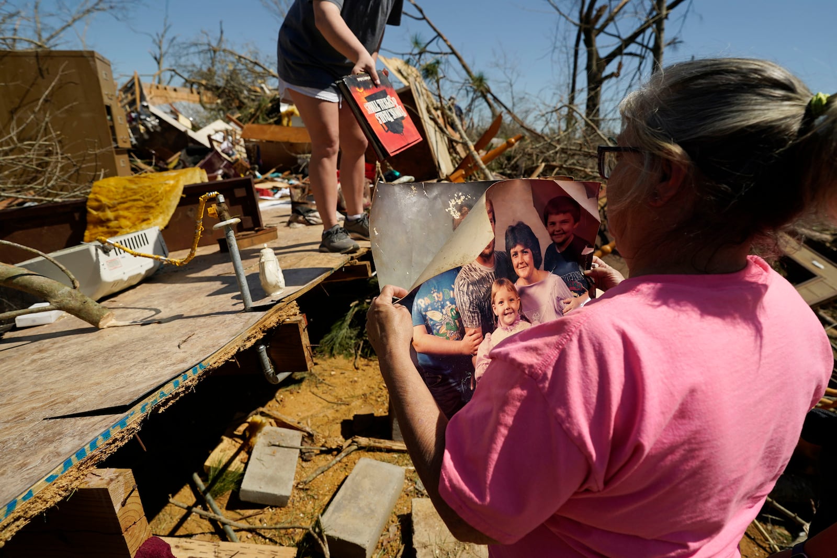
Operator: The brick near (271, 468) width? In meters, please. Roughly is fine. Just the number.
Robot: 0.2
Operator: Determine whether the metal pipe near (235, 257) is narrower than 0.02 m. Yes or no?
Robot: No
Operator: How much length does the red book near (379, 114) have? In meters, please. Roughly is fine. Just the number.
Robot: 0.3
Operator: Okay, and how long is the metal pipe near (235, 257)? In meters, please. Roughly is fine. Just the number.
Robot: 0.4
Operator: Camera-to-red book near (379, 114) range? In meters, please. Roughly is fine. Just the number.
Robot: 1.9
Operator: the metal pipe near (235, 257) or the brick near (271, 468) nearer to camera
Robot: metal pipe
